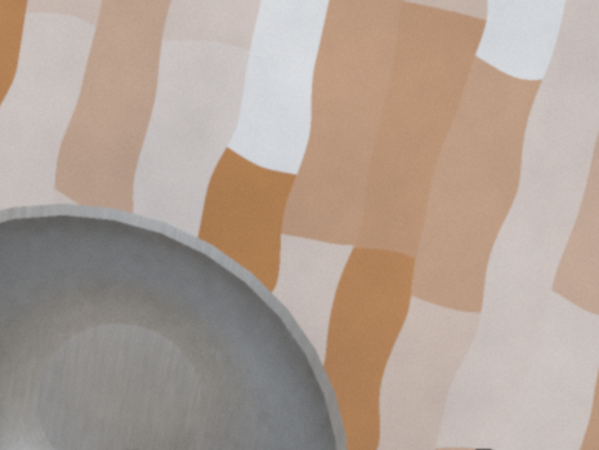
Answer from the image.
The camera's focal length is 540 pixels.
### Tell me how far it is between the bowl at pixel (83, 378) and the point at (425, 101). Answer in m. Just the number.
0.159

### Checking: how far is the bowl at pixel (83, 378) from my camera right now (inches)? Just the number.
7.5

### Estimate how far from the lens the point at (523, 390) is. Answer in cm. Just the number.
20.8

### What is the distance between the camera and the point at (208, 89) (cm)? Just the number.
18.9

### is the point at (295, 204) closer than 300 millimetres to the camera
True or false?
true

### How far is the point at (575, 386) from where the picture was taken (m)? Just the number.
0.209

